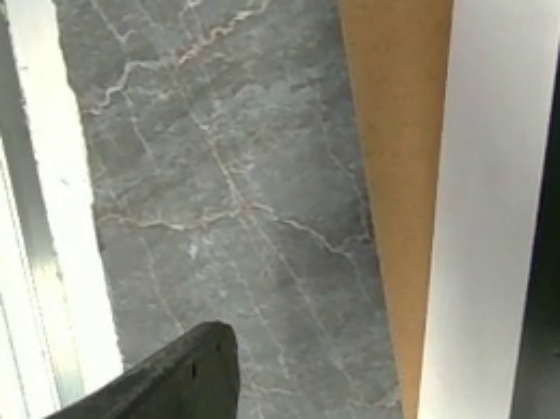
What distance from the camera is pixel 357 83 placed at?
0.502 feet

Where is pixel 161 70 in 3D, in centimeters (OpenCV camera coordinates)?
(-2.0, -2.4, 17.2)

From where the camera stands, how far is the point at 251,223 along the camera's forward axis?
173mm

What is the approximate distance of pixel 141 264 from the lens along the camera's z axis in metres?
0.186

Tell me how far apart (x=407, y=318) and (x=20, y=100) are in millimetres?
98

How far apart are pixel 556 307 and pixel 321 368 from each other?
0.157 ft

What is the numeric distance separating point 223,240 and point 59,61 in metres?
0.045

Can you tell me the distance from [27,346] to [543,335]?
147 mm

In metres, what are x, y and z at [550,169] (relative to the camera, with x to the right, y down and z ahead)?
(0.042, -0.006, 0.143)

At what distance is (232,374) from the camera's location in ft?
0.483

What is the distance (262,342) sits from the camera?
0.588 feet

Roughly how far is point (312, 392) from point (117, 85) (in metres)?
0.066

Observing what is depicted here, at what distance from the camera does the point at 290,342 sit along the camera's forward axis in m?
0.176

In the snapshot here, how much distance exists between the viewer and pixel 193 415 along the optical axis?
0.412 ft

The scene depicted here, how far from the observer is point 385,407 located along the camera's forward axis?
171 millimetres

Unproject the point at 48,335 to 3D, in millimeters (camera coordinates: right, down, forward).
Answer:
(-53, 30, 232)

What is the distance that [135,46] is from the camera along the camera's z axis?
0.173 metres
